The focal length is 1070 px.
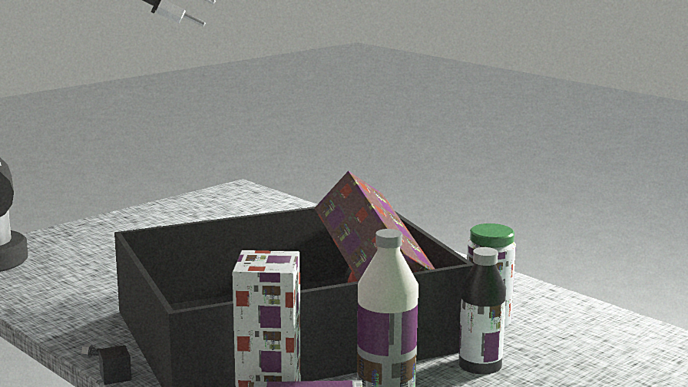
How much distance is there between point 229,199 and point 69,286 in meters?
0.473

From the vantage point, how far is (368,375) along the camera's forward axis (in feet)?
4.088

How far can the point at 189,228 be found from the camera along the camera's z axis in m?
1.516

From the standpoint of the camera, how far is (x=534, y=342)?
1429mm

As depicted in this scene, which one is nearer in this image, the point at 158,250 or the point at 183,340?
the point at 183,340

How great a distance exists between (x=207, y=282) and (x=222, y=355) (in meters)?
0.302

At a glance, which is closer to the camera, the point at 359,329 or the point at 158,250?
the point at 359,329

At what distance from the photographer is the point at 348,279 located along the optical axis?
1508 millimetres

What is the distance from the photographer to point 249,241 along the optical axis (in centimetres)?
155.9

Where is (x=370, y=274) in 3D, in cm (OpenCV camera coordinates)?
(3.0, 9.2, 122.1)

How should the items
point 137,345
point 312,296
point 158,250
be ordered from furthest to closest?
point 158,250, point 137,345, point 312,296

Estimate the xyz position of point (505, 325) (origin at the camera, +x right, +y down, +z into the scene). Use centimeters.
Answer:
(22.1, 18.1, 146.5)

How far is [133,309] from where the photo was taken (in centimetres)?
141.7

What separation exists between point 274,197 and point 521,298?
0.618 meters

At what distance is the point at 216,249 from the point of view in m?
1.543

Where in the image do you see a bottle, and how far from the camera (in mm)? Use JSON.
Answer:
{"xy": [387, 317], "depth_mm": 1215}

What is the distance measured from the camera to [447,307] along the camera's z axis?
1.371m

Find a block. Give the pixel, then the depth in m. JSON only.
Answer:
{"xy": [114, 365], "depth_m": 1.306}

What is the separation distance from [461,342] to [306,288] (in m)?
0.323
